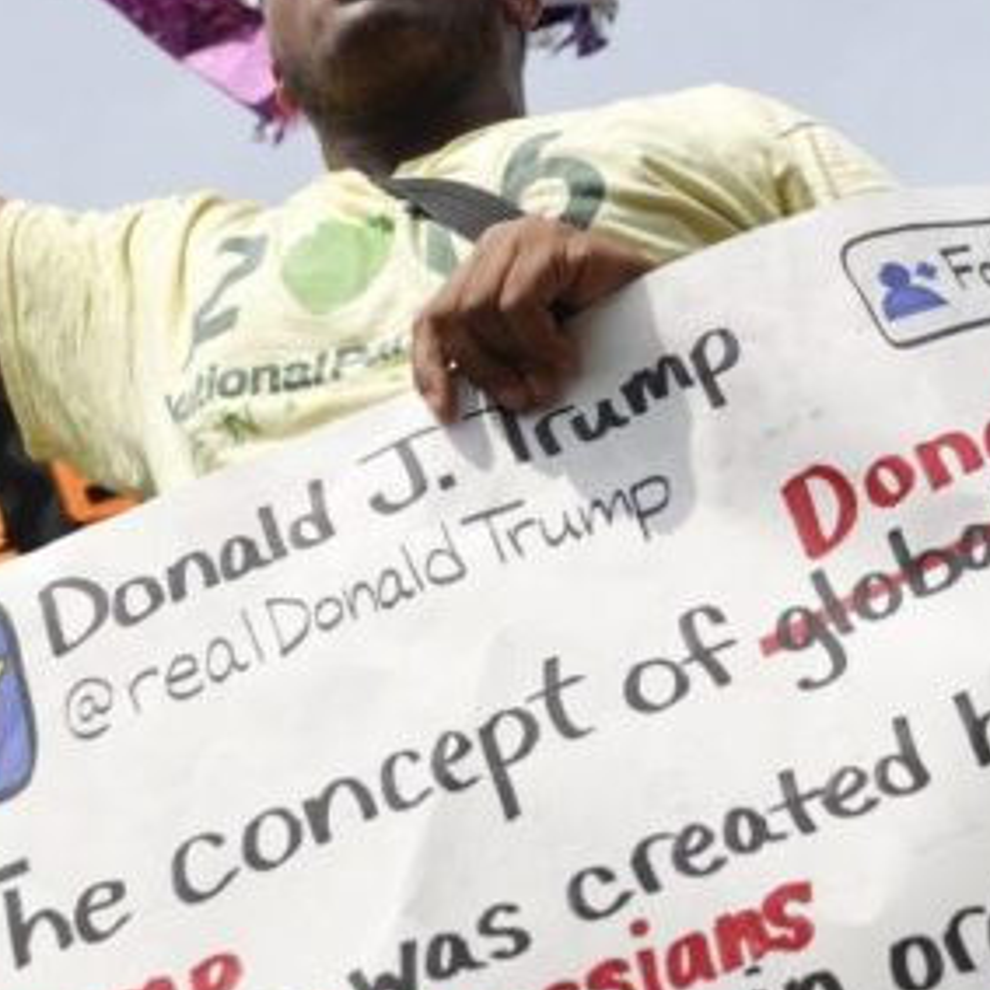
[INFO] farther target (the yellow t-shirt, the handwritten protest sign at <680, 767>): The yellow t-shirt.
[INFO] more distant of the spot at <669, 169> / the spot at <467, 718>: The spot at <669, 169>.
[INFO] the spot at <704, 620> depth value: 129 centimeters.
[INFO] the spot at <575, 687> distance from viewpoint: 128 centimeters.
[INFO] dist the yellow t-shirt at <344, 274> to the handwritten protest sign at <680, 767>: 37 centimeters.
